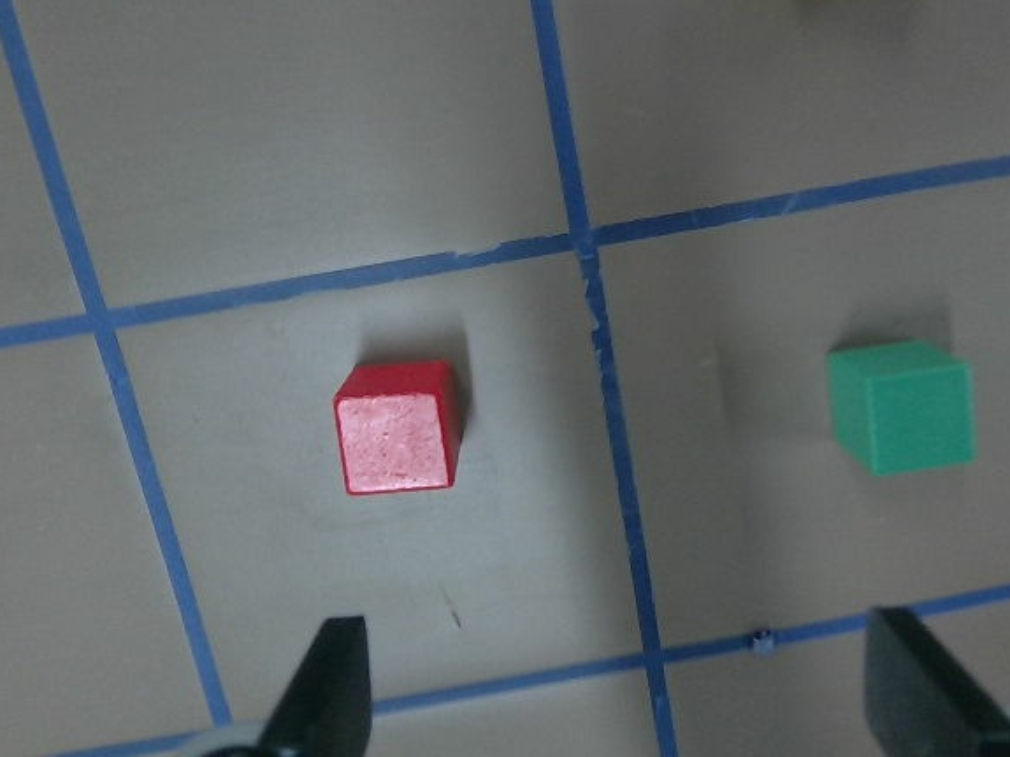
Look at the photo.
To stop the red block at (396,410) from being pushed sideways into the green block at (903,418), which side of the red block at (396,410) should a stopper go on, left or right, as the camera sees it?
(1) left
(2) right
2
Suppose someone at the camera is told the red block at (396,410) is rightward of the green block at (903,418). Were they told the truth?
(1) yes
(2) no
2
